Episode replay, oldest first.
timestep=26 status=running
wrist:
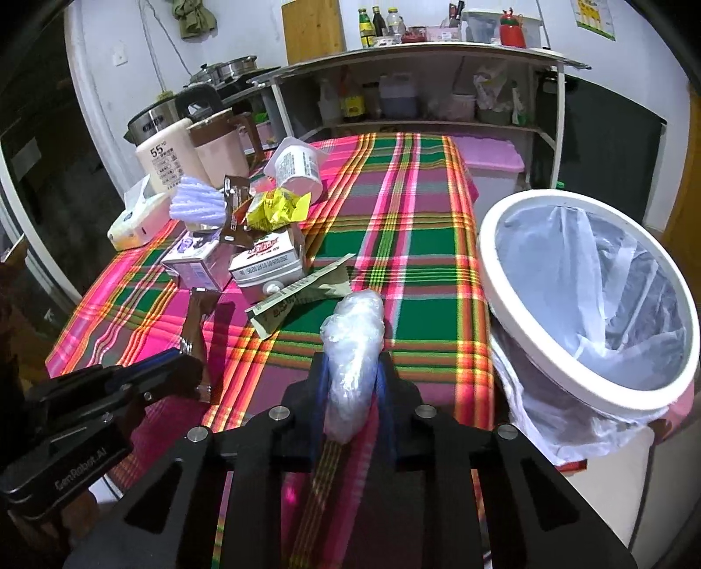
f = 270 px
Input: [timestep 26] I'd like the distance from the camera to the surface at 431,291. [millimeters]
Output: 171 mm
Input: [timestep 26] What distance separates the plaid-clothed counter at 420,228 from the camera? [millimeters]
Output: 218 mm
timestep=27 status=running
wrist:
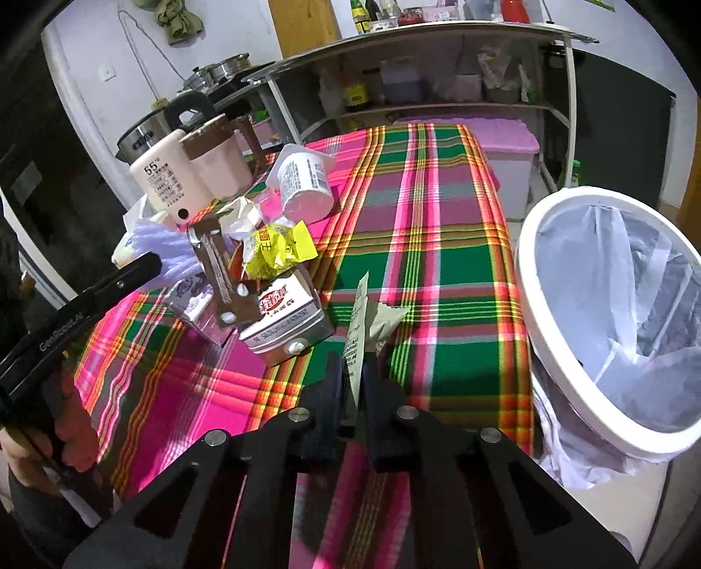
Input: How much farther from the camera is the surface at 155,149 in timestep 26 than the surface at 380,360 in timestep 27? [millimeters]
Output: 184 mm
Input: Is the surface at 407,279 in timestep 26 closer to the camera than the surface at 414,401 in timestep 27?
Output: no
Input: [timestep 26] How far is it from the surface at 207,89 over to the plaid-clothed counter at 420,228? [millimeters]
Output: 477 mm
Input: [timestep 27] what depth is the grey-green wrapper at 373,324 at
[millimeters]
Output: 142 mm
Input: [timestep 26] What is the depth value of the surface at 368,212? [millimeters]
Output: 251 mm
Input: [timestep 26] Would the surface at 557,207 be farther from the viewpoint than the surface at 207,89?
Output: no
